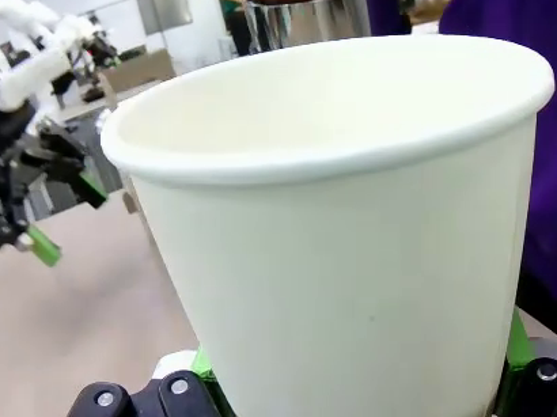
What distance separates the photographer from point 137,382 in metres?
0.377

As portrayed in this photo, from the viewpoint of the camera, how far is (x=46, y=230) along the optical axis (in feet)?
2.480

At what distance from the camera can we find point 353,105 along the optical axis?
0.426ft

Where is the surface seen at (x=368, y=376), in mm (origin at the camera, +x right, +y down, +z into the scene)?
(14, 28, 77)

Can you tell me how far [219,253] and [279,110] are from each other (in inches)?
2.71

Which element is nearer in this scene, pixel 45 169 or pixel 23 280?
pixel 45 169

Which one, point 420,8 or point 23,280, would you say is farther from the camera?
point 420,8

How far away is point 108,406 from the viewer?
0.095m

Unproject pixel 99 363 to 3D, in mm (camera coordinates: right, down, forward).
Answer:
(-163, 139, 412)

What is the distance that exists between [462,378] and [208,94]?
3.42 inches

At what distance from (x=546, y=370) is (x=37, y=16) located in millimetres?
2508

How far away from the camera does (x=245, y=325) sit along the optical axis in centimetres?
7.8

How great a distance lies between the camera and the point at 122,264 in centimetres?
57.6

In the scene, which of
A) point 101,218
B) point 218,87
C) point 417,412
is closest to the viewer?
point 417,412

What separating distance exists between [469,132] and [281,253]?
29mm

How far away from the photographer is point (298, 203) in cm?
6.1

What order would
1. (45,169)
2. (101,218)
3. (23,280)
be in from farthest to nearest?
(101,218), (23,280), (45,169)

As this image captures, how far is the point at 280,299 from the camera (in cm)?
7.1

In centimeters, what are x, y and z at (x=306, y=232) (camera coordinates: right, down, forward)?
(0.4, 0.3, 6.3)

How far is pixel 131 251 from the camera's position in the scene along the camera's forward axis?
23.71 inches

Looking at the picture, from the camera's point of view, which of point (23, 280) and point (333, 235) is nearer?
point (333, 235)

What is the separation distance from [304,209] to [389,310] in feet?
0.069

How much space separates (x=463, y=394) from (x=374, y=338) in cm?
3.0
